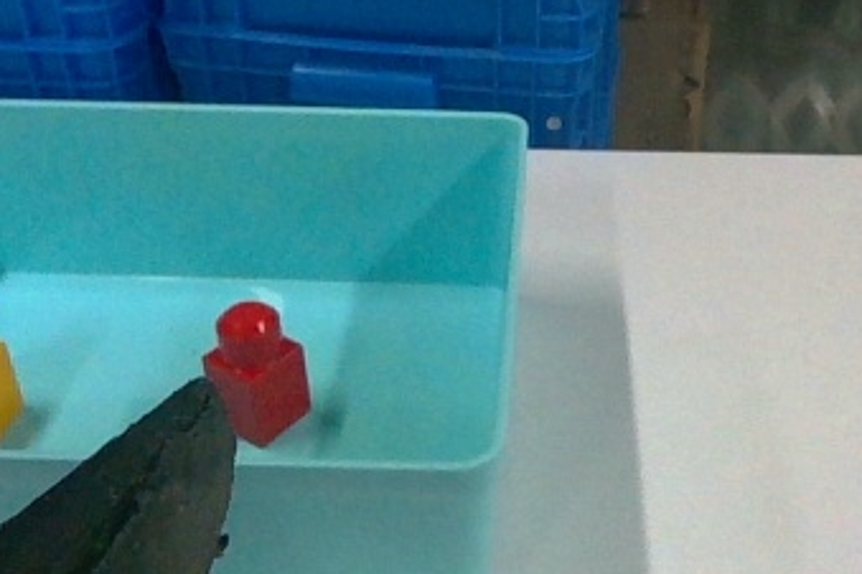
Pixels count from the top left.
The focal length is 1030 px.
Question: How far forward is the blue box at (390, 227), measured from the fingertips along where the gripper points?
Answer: 36.1 centimeters

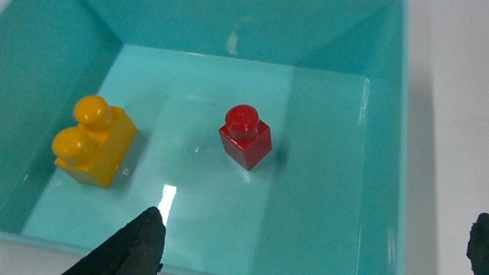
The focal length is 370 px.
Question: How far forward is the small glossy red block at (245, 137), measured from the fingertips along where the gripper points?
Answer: 17.0 centimeters

